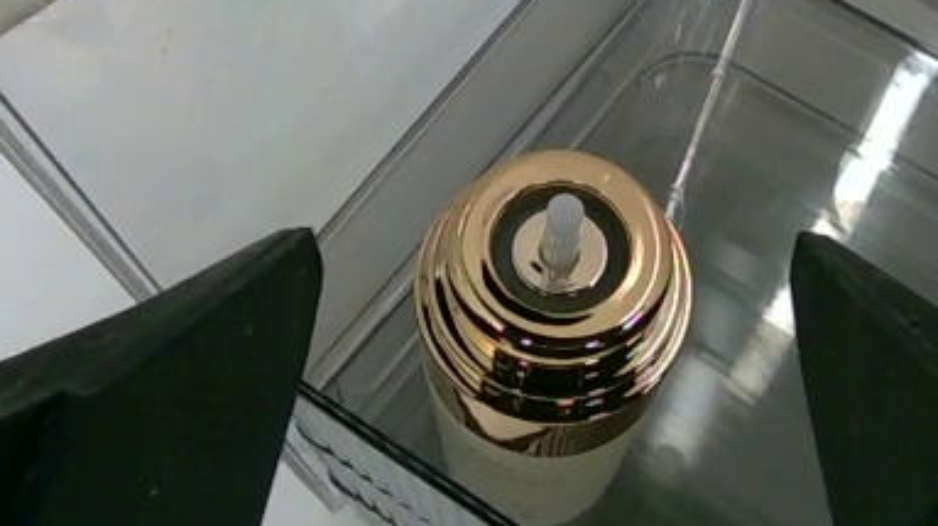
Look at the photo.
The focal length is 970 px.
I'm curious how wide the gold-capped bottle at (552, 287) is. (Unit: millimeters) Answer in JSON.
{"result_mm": 34}
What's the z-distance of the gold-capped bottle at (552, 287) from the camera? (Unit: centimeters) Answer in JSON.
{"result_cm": 11.3}
